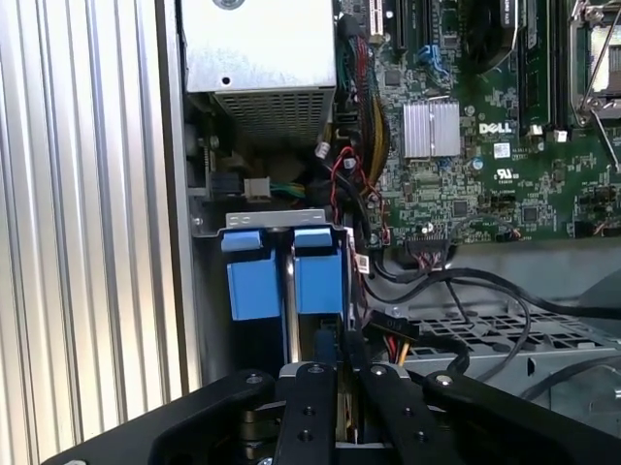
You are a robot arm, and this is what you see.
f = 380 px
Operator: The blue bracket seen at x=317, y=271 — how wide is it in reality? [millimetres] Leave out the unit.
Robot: 21
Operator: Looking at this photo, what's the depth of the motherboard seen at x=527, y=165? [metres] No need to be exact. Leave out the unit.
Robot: 0.31
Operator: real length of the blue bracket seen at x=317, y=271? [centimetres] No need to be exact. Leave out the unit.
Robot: 4
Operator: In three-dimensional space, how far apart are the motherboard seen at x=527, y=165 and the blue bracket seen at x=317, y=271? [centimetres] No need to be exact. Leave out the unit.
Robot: 23
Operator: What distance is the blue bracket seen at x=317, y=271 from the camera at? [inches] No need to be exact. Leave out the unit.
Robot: 7
